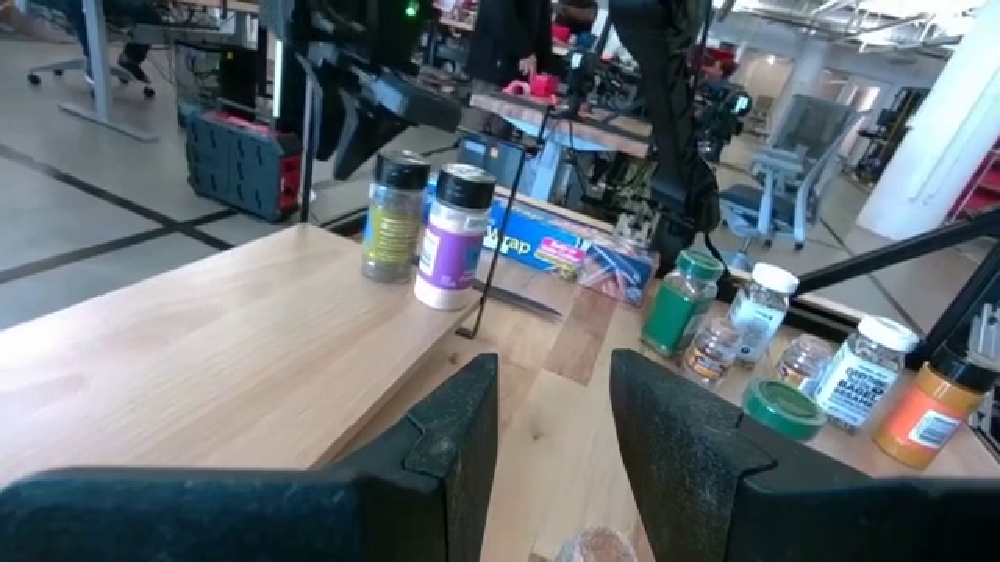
true width of the purple label - 46 millimeters.
distance between the purple label near (452, 241) and the dark-lidded jar near (392, 217) - 65 millimeters.
